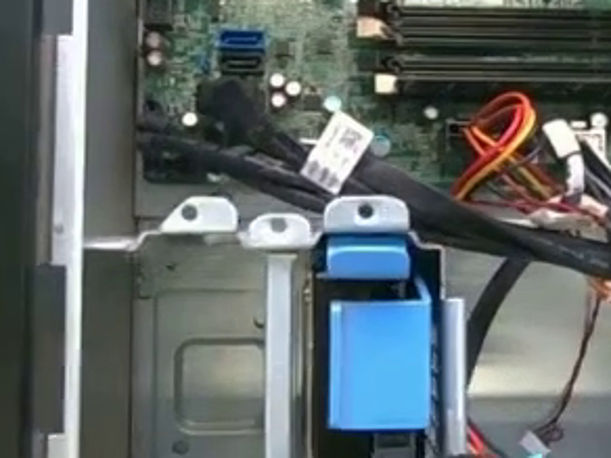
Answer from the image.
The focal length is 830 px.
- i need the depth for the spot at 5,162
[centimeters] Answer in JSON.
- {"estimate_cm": 16}
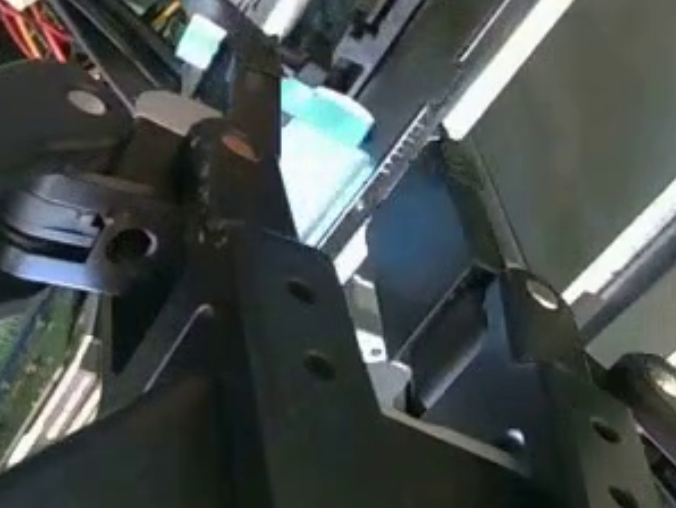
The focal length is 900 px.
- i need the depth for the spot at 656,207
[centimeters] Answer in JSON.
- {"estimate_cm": 18}
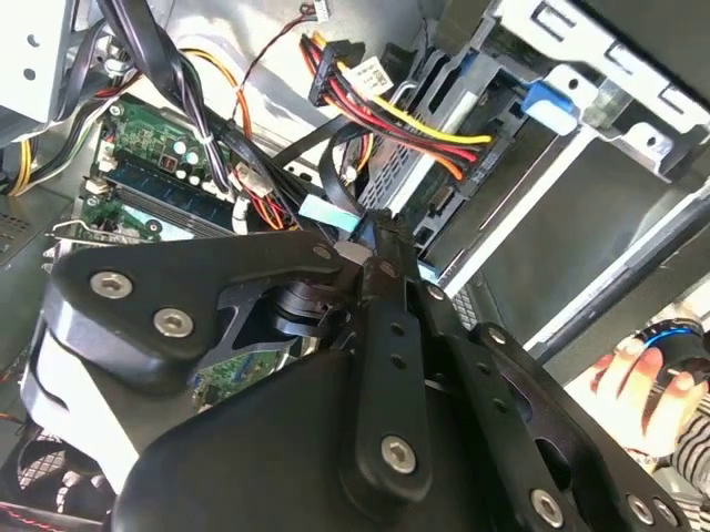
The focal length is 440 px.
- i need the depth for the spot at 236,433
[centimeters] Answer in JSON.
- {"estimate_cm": 6}
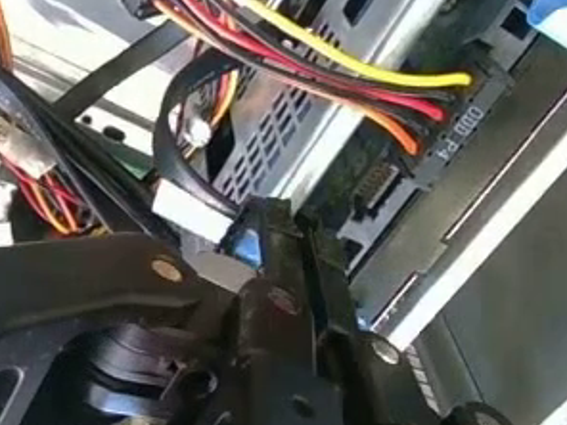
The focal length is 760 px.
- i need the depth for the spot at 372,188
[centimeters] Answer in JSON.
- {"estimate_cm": 15}
